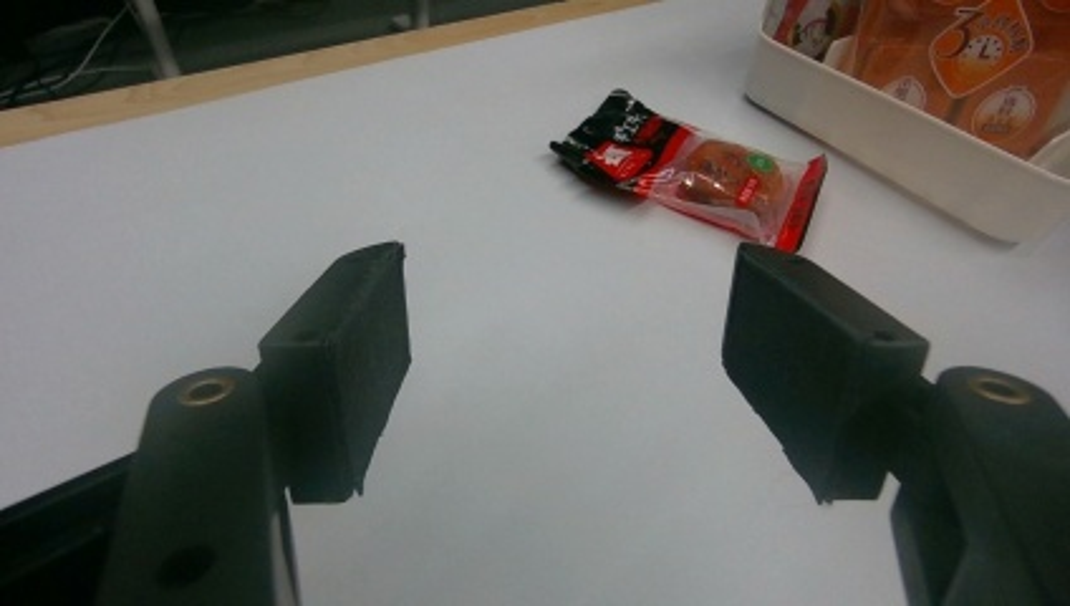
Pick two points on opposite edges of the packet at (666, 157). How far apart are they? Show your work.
True size ≈ 15.0 cm
Opposite edges: (577, 128), (814, 207)
Size in the image = √((814 - 577)² + (207 - 128)²) = 250 px
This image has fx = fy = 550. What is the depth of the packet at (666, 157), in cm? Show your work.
Distance from the camera = focal length × true size / size in the image = 550 × 15.0 / 250 = 33.0 cm
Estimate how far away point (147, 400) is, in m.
0.206
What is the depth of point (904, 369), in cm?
7.4
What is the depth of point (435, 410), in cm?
21.8
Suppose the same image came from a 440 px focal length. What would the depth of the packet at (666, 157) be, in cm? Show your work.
Distance from the camera = focal length × true size / size in the image = 440 × 15.0 / 250 = 26.4 cm
